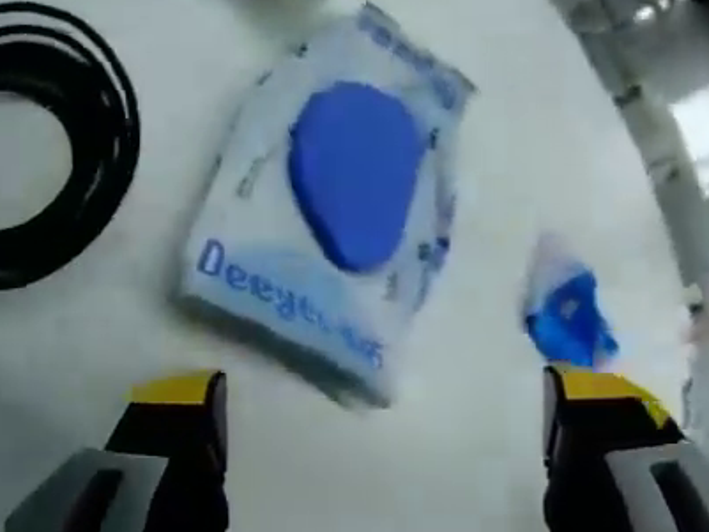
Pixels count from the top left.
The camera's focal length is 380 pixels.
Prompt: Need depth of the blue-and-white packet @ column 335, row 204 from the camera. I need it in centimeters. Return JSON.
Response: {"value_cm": 16.6}

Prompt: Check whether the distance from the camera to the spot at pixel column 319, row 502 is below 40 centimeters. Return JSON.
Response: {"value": true}

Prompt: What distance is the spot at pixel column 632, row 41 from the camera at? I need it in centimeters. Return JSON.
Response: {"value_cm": 195.0}

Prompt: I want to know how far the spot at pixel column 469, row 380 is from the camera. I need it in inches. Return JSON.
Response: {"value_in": 8.6}

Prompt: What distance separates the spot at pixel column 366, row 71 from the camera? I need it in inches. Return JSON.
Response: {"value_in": 7.8}

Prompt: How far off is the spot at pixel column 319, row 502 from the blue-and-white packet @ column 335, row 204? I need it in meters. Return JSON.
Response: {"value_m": 0.138}

